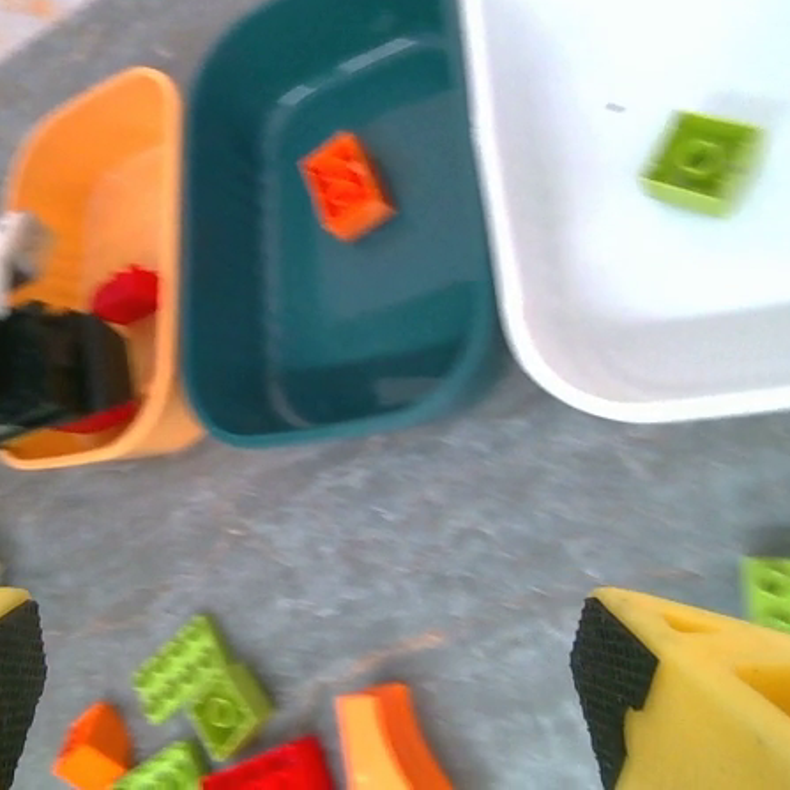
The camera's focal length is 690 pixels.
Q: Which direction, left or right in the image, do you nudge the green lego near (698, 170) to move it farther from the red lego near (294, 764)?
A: right
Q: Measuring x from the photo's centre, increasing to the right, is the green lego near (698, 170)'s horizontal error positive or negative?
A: positive
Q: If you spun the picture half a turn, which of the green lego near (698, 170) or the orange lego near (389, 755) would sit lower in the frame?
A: the green lego
